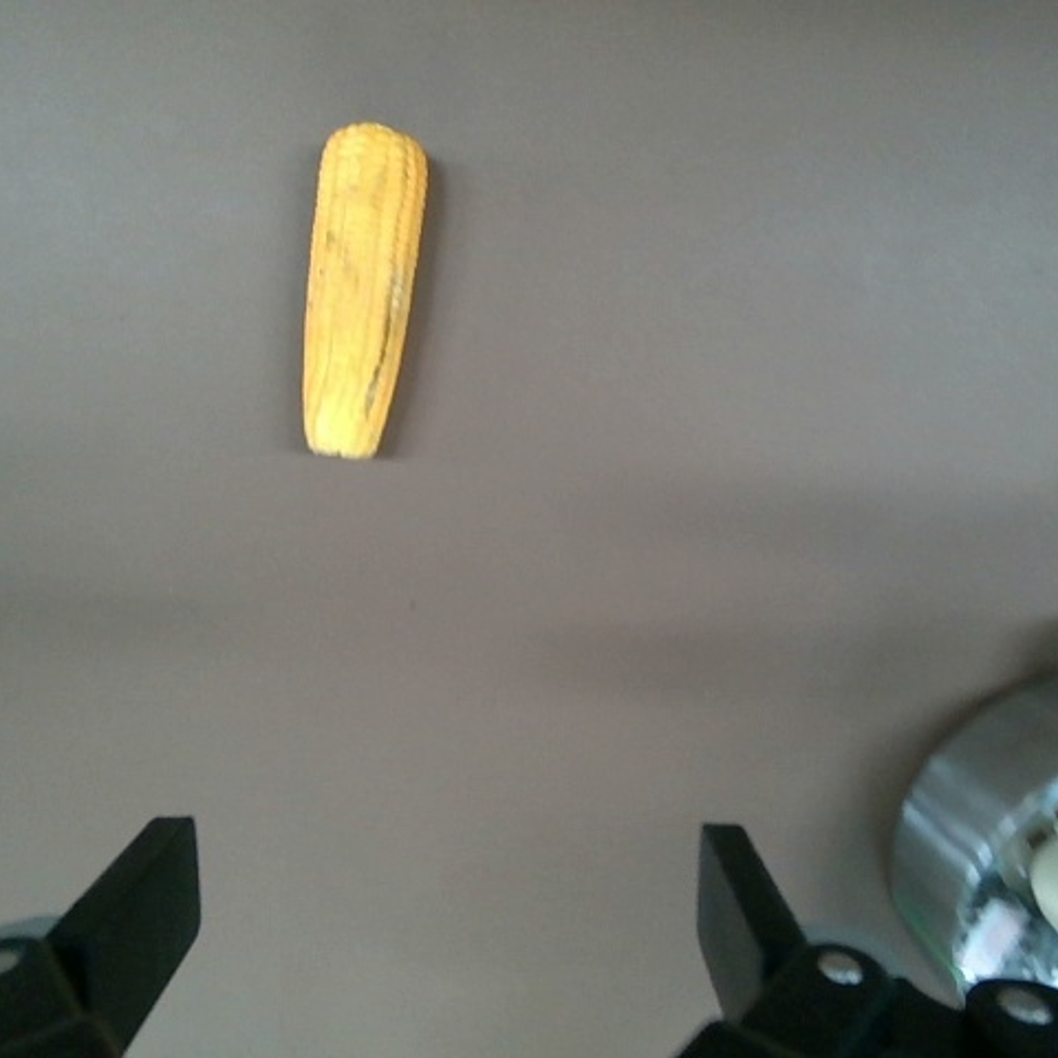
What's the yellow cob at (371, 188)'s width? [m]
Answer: 0.047 m
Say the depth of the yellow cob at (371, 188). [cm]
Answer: 38.4 cm
